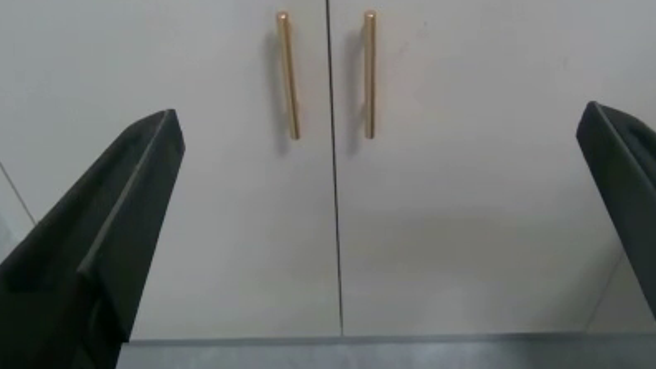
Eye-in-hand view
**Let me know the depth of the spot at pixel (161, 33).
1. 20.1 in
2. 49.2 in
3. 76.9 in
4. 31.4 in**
1

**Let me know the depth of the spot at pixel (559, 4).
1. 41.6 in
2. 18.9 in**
2

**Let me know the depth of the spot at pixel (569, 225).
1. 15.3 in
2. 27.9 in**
2

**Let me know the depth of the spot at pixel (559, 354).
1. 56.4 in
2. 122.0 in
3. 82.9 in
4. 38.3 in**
4

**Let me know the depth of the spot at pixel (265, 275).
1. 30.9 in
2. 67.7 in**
1

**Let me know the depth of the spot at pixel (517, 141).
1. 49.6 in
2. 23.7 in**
2

